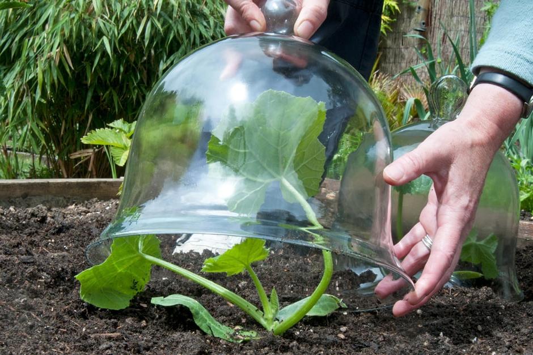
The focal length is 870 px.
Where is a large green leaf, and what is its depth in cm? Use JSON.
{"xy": [271, 149], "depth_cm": 71.5}
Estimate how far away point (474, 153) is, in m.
0.793
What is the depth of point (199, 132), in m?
0.740
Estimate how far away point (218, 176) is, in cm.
71.2
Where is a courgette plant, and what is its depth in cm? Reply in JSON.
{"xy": [255, 167], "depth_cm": 71.1}
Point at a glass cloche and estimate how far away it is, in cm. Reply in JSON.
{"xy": [491, 209], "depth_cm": 101.9}
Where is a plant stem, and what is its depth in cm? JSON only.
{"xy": [212, 288], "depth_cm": 79.4}
